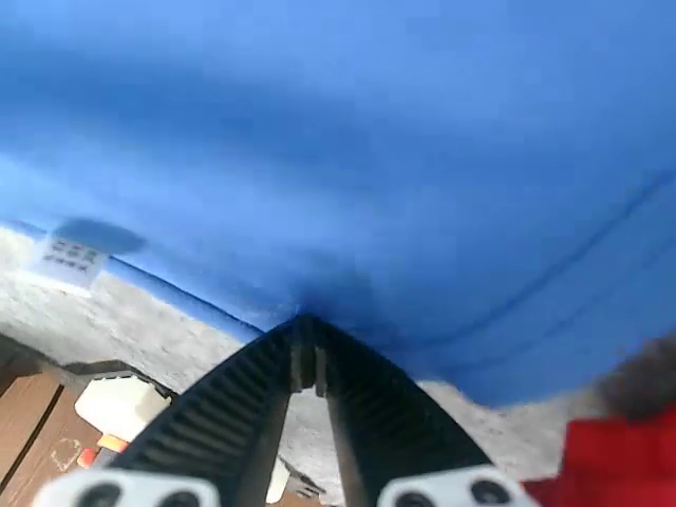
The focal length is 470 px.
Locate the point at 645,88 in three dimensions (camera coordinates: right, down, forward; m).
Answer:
(0.039, -0.022, 0.062)

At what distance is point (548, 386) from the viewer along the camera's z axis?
0.116m

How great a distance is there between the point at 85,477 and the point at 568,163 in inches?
3.46

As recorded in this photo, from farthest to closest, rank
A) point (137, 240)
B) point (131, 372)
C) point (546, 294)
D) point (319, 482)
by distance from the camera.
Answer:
point (319, 482), point (131, 372), point (137, 240), point (546, 294)

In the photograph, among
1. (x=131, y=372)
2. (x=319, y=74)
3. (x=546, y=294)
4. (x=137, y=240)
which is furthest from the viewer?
(x=131, y=372)

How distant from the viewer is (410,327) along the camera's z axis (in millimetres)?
119

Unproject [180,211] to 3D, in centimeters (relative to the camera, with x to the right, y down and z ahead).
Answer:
(-4.0, -1.0, 11.3)

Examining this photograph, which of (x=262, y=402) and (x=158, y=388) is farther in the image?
(x=158, y=388)

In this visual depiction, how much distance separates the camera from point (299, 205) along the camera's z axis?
0.324ft

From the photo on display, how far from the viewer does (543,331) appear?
10.3 cm

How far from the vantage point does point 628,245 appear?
0.080 meters

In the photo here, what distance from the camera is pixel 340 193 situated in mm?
93

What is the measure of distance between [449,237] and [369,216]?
0.64 inches

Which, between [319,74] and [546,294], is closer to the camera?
[319,74]

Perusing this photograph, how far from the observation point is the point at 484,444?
15.2 centimetres

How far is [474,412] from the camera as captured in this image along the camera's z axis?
13.9 centimetres

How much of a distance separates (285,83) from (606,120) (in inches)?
1.89

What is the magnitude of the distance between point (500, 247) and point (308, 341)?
5.3cm

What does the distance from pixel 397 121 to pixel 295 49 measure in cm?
1.9

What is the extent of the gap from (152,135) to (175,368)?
0.115 metres

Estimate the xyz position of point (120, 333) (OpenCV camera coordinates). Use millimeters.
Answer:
(-84, 30, 178)

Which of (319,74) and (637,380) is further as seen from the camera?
(637,380)

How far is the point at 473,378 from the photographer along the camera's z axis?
0.411ft
